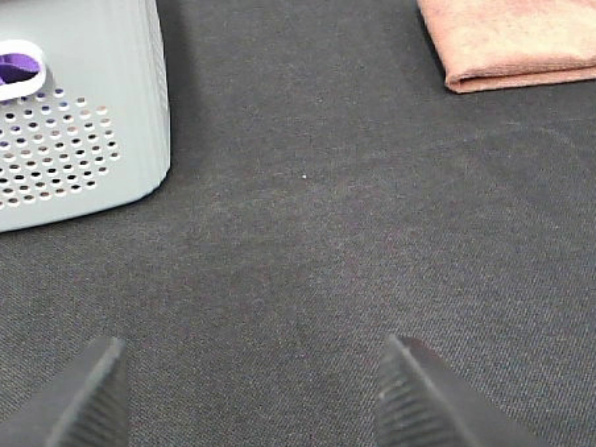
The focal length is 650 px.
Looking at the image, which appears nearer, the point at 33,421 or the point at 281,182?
the point at 33,421

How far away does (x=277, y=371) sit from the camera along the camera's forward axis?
1.274 ft

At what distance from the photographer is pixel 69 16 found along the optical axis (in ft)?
1.099

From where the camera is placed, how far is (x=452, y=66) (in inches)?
21.65

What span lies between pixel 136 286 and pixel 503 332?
0.232 meters

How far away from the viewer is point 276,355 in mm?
395

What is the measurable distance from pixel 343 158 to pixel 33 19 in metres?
0.250

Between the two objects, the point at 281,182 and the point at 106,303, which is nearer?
the point at 106,303

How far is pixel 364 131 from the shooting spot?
522 mm

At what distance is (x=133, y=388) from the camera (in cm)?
37.9

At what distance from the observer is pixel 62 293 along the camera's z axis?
418 millimetres

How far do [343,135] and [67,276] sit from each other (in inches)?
9.27

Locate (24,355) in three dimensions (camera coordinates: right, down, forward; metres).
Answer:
(-0.167, 0.081, 0.390)

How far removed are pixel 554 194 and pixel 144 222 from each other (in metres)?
0.294

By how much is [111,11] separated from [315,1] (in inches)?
12.83

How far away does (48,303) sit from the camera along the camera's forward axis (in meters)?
0.413

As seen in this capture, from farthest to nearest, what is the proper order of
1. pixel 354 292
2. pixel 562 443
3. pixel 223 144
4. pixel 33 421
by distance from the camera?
1. pixel 223 144
2. pixel 354 292
3. pixel 562 443
4. pixel 33 421

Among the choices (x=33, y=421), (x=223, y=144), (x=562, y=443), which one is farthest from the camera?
(x=223, y=144)

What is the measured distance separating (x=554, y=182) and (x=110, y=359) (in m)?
0.445

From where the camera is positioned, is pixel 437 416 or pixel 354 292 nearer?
pixel 437 416

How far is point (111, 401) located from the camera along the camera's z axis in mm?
104

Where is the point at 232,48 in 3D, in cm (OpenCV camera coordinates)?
(-5.9, -16.0, 58.7)

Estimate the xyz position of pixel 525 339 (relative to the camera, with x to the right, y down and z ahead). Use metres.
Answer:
(0.136, 0.070, 0.407)
